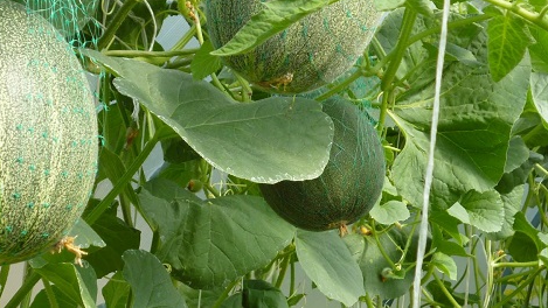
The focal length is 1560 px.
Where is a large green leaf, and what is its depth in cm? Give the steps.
Position in the image: (230, 124)
Edges: (88, 54), (326, 161)
Size in pixels = √((326 − 88)² + (161 − 54)²) = 261 px
Actual size ≈ 19.1 cm
Distance from the camera = focal length × actual size ÷ size in pixels = 1560 × 19.1 ÷ 261 = 114.2 cm
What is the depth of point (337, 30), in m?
1.030
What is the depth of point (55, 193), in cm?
96.9
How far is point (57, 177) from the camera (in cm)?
96.9
